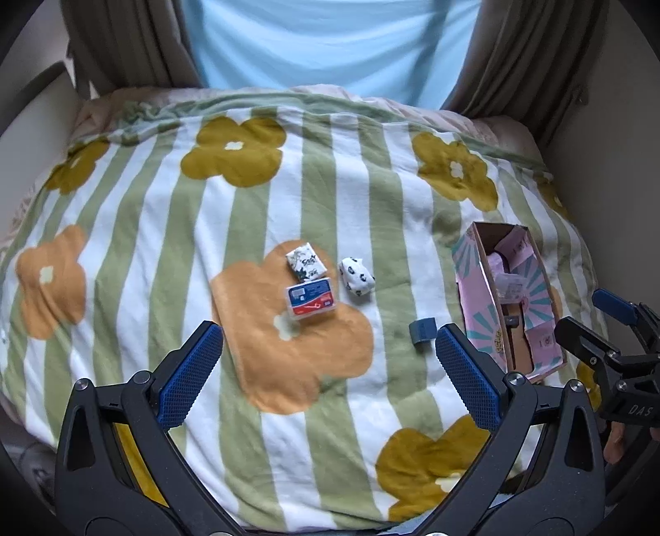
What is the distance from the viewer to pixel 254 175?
1.700ft

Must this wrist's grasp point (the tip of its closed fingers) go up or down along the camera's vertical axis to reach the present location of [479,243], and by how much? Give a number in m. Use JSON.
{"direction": "up", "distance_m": 0.063}

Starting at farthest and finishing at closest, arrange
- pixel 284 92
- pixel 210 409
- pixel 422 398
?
1. pixel 284 92
2. pixel 422 398
3. pixel 210 409

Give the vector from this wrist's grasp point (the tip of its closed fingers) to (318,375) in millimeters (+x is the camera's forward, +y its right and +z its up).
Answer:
(245, -17, -151)

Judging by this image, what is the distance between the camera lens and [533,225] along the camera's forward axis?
53.1 centimetres

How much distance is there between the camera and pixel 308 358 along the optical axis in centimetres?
38.8

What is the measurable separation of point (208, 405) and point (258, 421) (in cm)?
8.0

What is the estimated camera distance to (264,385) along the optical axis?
350 mm

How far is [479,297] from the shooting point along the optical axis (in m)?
0.42

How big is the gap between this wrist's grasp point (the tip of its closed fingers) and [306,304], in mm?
263

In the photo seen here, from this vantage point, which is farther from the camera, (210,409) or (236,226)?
(236,226)

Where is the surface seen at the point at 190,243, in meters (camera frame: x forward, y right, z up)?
(0.428, -0.259, 0.027)

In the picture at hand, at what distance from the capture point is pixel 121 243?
15.42 inches

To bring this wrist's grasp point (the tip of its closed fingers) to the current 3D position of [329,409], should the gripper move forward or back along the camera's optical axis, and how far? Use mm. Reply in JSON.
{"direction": "forward", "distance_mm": 217}

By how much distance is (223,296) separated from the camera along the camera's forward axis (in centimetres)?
40.2

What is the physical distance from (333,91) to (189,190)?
54.9 centimetres

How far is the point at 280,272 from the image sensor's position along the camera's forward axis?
0.44 m

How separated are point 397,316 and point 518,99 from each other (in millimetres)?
1071

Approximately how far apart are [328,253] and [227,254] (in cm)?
18.6

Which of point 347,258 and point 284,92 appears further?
point 284,92

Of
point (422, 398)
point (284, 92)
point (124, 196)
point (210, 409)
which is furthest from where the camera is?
point (284, 92)

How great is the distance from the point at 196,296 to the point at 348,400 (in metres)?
0.30

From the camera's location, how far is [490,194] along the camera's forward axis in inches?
22.90

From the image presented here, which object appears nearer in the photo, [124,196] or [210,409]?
[210,409]

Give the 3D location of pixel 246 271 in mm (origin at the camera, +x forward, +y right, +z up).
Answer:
(431, -144, -23)

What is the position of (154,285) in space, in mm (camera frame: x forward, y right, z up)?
(376, -312, -48)

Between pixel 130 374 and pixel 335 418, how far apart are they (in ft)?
1.12
